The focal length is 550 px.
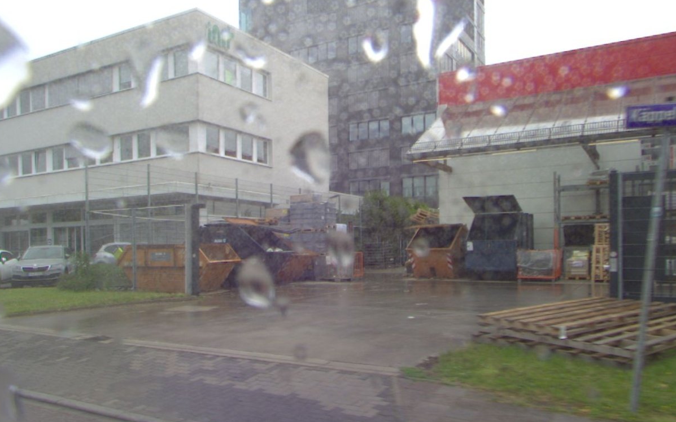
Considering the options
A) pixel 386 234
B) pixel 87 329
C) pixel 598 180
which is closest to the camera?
pixel 87 329

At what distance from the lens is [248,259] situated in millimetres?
18099

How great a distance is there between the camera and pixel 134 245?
1596 cm

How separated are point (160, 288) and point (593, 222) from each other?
16200 mm

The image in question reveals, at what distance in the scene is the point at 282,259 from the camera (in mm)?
19096

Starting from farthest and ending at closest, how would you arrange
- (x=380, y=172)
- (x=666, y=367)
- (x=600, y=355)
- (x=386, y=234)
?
(x=380, y=172)
(x=386, y=234)
(x=600, y=355)
(x=666, y=367)

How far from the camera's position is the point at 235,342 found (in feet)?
27.5

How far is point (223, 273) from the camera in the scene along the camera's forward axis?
17.1 metres

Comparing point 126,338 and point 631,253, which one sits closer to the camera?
point 126,338

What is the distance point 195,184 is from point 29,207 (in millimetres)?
12459

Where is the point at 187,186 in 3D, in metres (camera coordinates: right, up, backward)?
(-6.88, 1.09, -25.09)

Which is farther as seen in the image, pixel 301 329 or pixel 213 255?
pixel 213 255

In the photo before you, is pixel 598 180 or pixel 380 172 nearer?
pixel 598 180

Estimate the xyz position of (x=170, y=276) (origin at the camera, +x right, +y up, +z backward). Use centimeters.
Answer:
(-507, -191, -1640)

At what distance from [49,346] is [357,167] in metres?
59.8

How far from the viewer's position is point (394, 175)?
65.1 metres

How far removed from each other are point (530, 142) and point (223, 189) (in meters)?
14.4

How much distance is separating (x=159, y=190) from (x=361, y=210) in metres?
13.0

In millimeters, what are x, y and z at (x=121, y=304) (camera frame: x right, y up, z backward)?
(-5317, -2213, -13155)

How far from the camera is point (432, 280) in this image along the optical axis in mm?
21456

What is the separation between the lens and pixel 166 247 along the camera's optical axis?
1648 centimetres

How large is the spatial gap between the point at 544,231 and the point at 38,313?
64.3ft

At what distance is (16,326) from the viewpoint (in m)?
10.4
